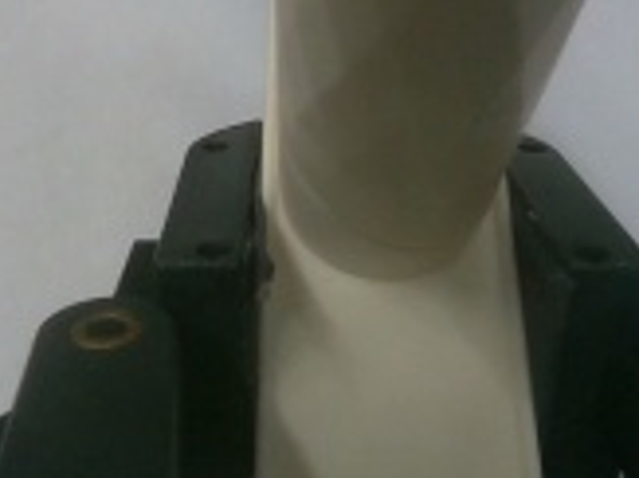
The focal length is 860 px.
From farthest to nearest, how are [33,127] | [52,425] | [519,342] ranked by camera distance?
[33,127] → [519,342] → [52,425]

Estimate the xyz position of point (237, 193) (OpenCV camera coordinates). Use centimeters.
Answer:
(-0.9, -0.5, 9.0)

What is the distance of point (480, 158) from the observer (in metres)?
0.07

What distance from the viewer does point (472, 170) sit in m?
0.07

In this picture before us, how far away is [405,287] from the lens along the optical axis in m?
0.09

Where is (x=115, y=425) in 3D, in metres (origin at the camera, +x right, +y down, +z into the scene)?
(-0.015, 0.013, 0.063)

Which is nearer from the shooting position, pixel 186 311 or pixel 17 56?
pixel 186 311

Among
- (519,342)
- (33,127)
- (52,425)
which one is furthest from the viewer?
(33,127)

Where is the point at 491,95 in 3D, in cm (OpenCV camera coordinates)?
(1.3, -1.1, 6.5)

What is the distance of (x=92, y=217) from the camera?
19.7cm

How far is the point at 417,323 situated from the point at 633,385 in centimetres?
2.0

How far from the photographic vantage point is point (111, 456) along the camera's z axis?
60 mm

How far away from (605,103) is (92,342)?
177 mm

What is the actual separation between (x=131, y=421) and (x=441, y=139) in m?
0.03

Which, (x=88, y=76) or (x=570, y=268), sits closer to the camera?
(x=570, y=268)

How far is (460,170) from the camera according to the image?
2.86 inches

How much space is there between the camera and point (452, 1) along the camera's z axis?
0.05 meters

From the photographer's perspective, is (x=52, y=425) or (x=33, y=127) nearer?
(x=52, y=425)

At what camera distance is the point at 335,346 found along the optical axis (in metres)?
0.08

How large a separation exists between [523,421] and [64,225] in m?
0.14

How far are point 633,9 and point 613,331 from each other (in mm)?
176

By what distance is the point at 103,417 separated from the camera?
63 millimetres
